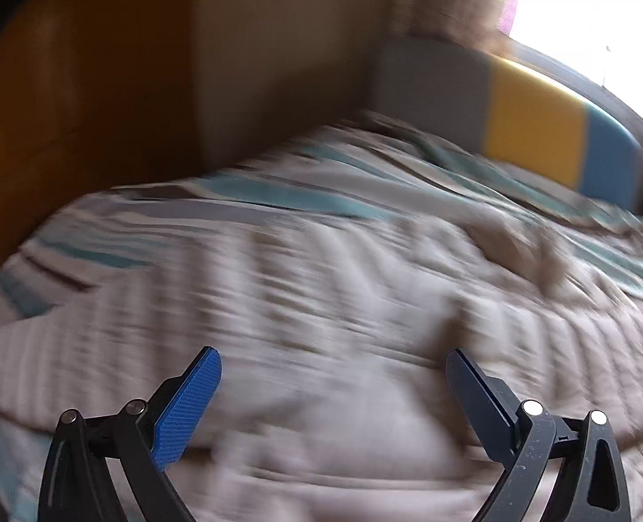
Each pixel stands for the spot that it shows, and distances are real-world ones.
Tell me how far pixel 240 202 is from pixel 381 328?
0.287 metres

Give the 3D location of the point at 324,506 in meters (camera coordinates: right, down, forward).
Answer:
(0.000, 0.109, 0.086)

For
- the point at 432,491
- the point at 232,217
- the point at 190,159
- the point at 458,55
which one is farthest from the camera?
the point at 190,159

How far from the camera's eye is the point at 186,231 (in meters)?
0.303

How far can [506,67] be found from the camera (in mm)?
545

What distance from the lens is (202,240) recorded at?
0.606 feet

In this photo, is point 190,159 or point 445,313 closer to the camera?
point 445,313

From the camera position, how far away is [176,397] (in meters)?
0.072

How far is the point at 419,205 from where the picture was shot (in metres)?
0.429

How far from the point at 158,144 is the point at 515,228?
139.7 cm

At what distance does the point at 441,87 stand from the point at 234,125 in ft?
3.421

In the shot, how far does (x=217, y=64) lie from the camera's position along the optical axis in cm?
107.0

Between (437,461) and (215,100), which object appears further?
(215,100)

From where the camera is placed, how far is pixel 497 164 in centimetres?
65.7

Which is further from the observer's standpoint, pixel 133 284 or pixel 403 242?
pixel 403 242

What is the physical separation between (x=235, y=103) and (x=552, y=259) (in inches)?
56.85

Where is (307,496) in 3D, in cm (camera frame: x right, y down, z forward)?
(-0.8, 10.6, 9.1)

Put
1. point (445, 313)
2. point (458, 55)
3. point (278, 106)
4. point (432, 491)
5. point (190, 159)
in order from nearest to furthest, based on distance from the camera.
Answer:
1. point (432, 491)
2. point (445, 313)
3. point (458, 55)
4. point (278, 106)
5. point (190, 159)

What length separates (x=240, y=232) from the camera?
19.5cm

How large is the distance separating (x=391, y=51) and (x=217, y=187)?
0.686 meters

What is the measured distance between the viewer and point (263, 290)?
16.7 centimetres

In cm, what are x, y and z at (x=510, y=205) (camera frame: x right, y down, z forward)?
(47.0, -14.7, 55.9)

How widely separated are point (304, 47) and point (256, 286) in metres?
1.216
